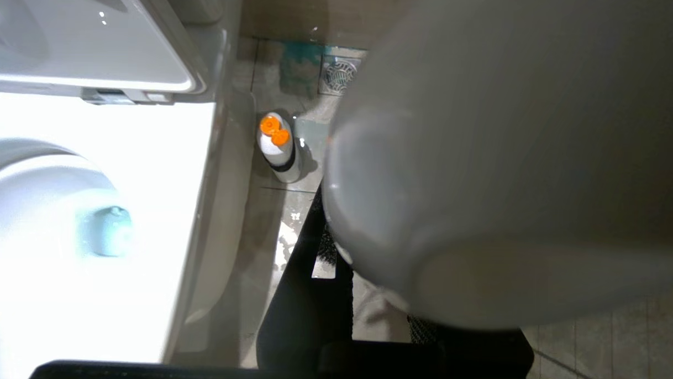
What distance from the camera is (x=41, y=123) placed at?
0.41 m

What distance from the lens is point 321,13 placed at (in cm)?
74.4

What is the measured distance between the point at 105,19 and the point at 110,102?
0.14 metres

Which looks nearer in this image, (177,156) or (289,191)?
(177,156)

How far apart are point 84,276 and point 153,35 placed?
1.447 feet

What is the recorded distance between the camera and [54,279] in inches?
21.30

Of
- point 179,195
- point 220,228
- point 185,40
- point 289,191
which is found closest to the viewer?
point 185,40

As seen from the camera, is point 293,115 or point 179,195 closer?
point 179,195

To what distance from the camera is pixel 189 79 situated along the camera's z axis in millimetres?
368

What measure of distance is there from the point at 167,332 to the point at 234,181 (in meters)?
0.40

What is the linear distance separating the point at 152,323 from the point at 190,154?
0.19 metres

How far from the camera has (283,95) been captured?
0.87 m

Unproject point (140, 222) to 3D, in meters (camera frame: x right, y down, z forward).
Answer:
(-0.223, 0.037, 0.402)

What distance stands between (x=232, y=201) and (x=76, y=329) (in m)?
0.33

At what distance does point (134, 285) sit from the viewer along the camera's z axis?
0.39m

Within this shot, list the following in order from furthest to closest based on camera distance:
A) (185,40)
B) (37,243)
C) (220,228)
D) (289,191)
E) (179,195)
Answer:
(289,191)
(220,228)
(37,243)
(179,195)
(185,40)

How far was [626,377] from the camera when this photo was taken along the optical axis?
73.7cm

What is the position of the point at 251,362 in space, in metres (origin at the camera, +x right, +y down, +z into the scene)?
(-0.182, 0.369, 0.753)

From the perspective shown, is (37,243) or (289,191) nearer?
(37,243)

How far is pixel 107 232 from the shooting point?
588 mm

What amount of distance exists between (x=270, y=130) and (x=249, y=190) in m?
0.29

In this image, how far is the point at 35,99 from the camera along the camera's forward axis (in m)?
0.41

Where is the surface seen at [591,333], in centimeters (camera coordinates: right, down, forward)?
(56.1, 31.6, 75.8)
